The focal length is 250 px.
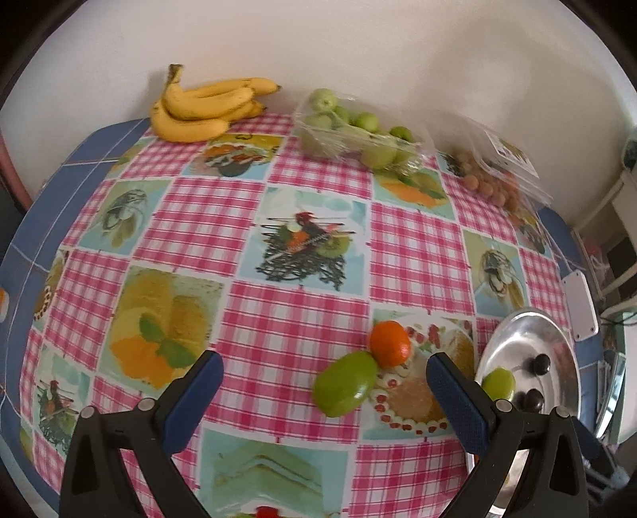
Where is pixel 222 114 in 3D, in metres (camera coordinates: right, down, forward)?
(-0.147, -0.243, 0.276)

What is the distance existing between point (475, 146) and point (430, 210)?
143mm

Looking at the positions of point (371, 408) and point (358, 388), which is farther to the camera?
point (371, 408)

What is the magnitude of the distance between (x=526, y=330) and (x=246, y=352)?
300 mm

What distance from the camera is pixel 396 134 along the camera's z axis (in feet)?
1.011

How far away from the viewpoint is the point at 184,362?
167mm

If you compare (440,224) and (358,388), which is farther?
(440,224)

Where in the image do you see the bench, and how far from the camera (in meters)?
[279,327], 0.193 meters

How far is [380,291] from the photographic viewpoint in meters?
0.219

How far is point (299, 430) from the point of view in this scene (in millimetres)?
158

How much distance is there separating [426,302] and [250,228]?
0.187m

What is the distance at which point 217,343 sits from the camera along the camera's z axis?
0.590ft

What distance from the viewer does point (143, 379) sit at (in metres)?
0.153

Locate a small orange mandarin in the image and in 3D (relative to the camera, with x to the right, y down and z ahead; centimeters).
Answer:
[390,344], at (4.9, 4.5, 16.7)

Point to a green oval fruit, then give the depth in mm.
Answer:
[345,383], 151 mm

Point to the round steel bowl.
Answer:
(557, 331)

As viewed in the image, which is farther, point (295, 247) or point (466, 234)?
point (466, 234)

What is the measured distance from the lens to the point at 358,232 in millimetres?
246

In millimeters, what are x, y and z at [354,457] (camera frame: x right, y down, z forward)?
(25, 136, 152)

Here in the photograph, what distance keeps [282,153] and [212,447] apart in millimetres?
334

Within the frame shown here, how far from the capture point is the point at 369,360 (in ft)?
0.544
